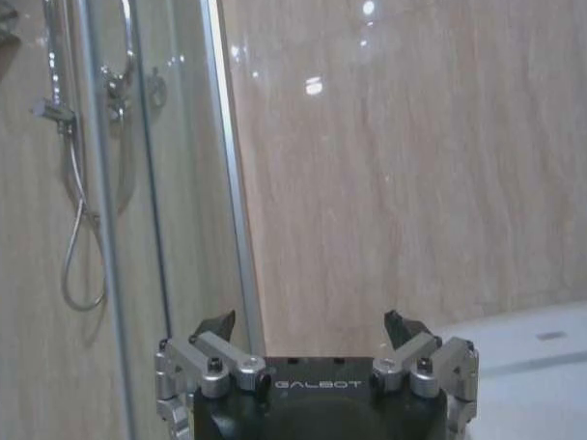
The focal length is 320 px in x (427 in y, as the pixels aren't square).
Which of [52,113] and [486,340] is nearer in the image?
[486,340]

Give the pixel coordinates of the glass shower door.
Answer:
(131, 180)

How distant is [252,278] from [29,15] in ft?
3.151

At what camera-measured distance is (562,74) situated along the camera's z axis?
0.764 m

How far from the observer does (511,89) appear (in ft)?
2.585

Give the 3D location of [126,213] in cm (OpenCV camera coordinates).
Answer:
(-49.6, -1.4, 93.9)

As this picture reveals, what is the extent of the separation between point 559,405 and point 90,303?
43.99 inches

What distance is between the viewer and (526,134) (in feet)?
2.523

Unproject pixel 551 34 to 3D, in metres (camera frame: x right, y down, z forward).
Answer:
(0.651, -0.352, 0.781)

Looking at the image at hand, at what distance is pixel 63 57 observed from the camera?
3.152 ft

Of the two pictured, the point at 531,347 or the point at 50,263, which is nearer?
the point at 531,347

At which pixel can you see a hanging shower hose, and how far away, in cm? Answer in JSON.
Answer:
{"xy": [75, 238], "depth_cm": 95.1}

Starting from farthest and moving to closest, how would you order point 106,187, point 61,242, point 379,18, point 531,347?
1. point 61,242
2. point 379,18
3. point 531,347
4. point 106,187

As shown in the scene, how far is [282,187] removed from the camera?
0.907 meters

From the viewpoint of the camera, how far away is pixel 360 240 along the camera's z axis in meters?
0.846

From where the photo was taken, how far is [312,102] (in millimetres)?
897

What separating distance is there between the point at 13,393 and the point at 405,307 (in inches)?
47.32

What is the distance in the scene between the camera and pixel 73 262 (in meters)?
0.960

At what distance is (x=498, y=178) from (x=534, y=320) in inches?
11.46
